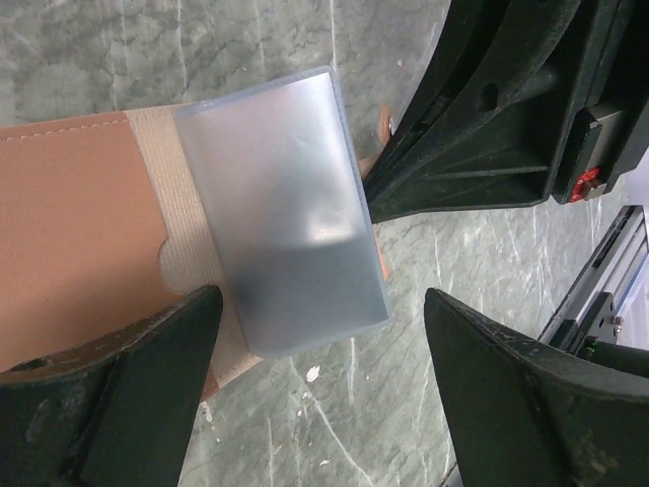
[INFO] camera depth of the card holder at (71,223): 124 millimeters
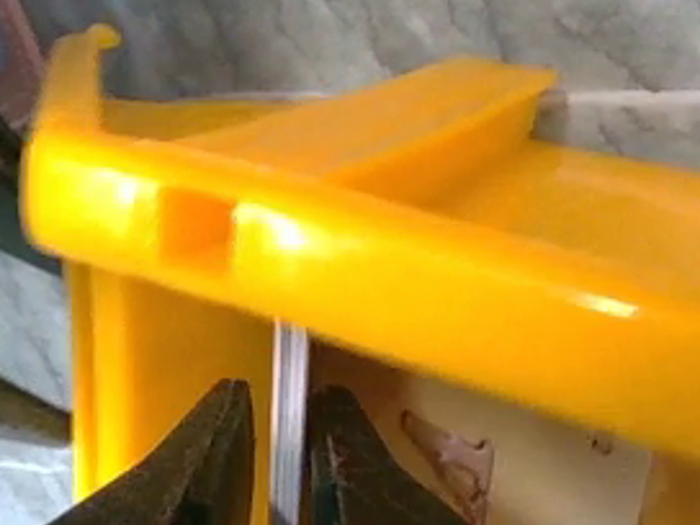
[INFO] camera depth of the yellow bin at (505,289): 67 millimeters
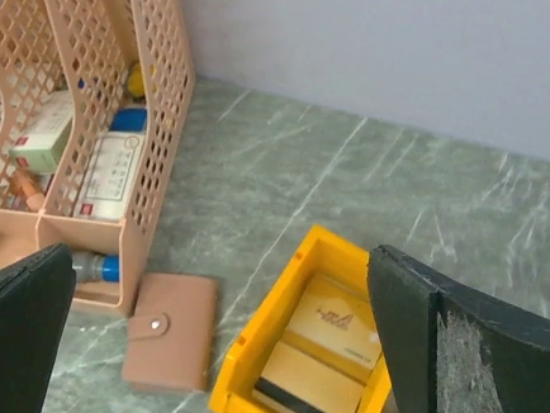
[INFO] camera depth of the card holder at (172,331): 464 millimeters
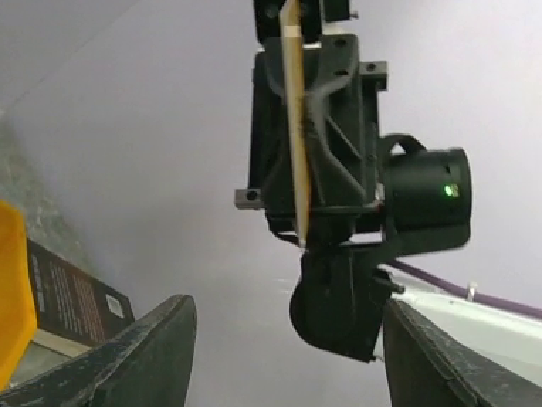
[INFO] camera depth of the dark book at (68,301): 614 millimeters
